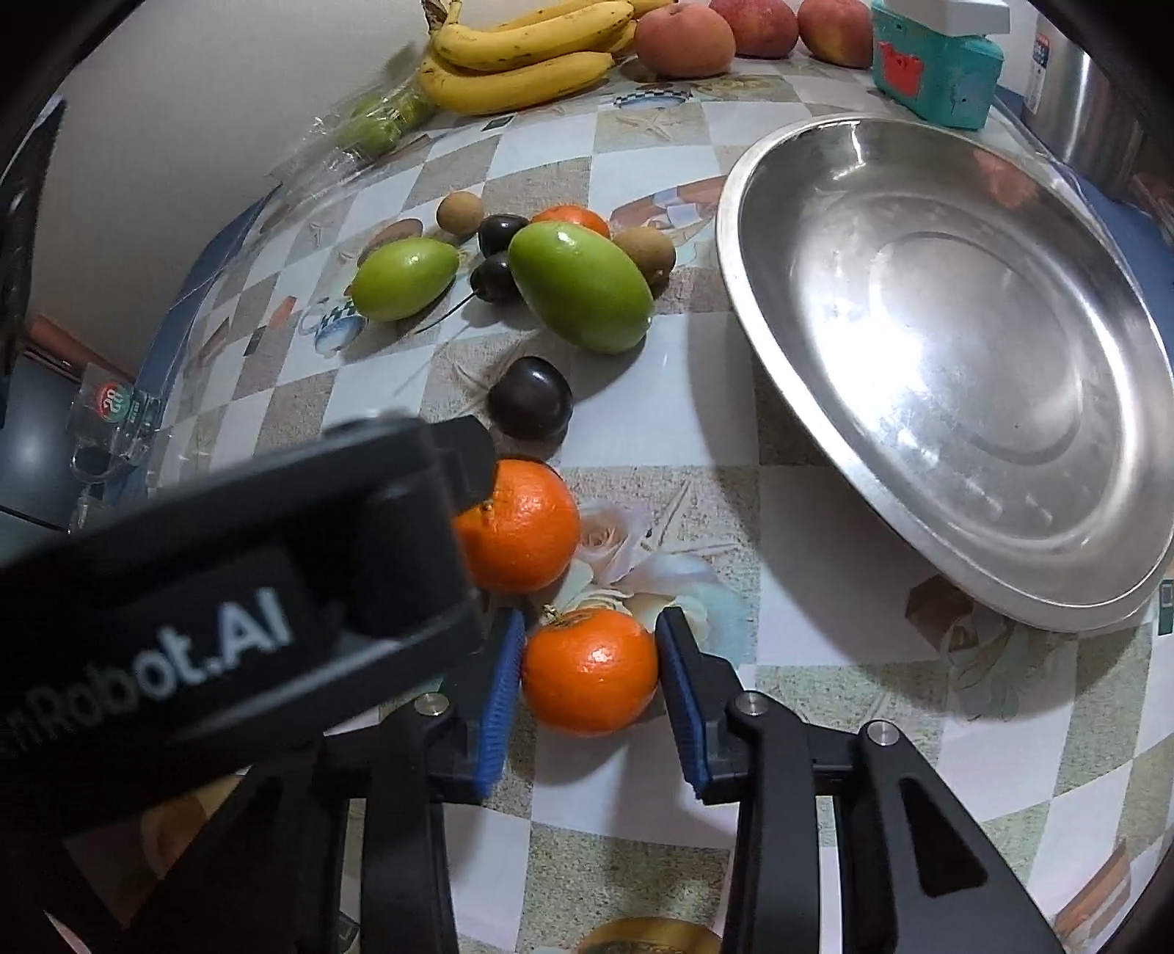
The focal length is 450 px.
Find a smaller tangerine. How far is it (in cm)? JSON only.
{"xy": [590, 671], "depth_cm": 10.0}
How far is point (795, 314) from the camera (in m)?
0.135
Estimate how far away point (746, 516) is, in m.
0.132
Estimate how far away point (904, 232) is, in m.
0.136
